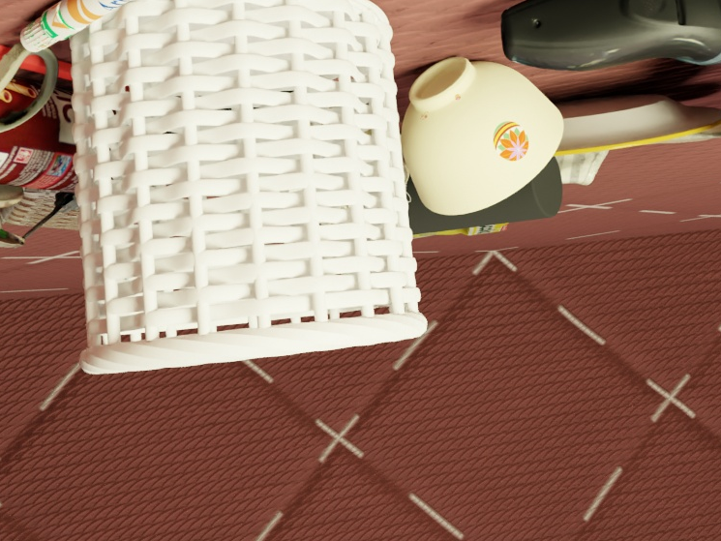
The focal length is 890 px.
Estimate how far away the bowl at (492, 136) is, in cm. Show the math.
Edges: (401, 136), (563, 136)
Actual size across the line of sight ≈ 11.3 cm
Size in pixels = 563 − 401 = 162 px
Distance = focal length × actual size / size in pixels = 890 × 11.3 / 162 = 62.1 cm
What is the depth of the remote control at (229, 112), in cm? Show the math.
Edges: (171, 109), (289, 103)
Actual size across the line of sight ≈ 9.0 cm
Size in pixels = √((289 − 171)² + (109 − 103)²) = 118 px
Distance = focal length × actual size / size in pixels = 890 × 9.0 / 118 = 67.9 cm
